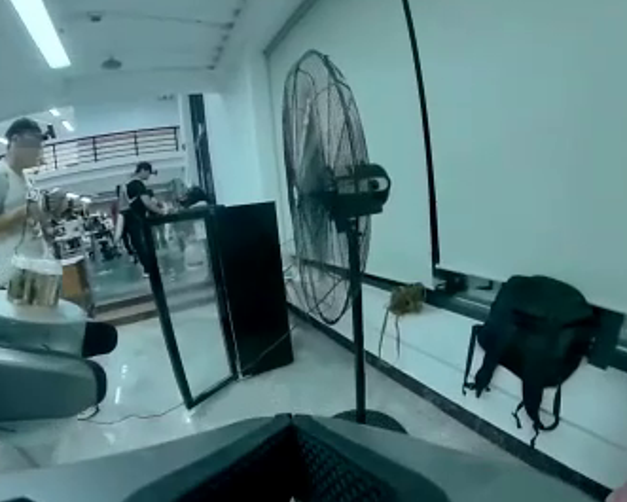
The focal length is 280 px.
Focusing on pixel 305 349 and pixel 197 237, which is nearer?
pixel 197 237

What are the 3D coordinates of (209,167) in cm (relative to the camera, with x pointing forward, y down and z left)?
(461.6, -143.9, 174.9)

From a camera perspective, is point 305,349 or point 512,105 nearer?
point 512,105

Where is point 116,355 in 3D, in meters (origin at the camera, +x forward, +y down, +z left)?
(1.959, 0.838, 1.630)

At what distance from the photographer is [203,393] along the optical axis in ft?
4.603

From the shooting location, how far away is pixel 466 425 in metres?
1.081

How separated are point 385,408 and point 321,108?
134.5cm

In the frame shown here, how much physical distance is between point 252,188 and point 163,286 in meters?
1.962

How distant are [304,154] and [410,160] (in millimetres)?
852

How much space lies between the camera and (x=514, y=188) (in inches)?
39.99

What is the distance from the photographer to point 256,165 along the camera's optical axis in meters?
2.779

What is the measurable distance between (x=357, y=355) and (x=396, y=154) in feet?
3.624

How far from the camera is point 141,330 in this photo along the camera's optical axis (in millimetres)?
2402

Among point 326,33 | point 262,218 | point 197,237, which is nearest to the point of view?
point 197,237

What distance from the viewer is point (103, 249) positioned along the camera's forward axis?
3846 millimetres

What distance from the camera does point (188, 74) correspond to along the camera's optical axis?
316.3 centimetres

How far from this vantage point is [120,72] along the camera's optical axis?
2738 millimetres

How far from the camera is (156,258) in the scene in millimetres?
1196

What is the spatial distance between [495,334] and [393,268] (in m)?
0.845

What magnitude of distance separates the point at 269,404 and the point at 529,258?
140.6cm

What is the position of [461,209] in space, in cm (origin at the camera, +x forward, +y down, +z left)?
(126.2, -20.2, -68.7)

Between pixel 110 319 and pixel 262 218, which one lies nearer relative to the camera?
pixel 262 218

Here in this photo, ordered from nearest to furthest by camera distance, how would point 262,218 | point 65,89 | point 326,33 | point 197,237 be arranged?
point 197,237, point 262,218, point 326,33, point 65,89
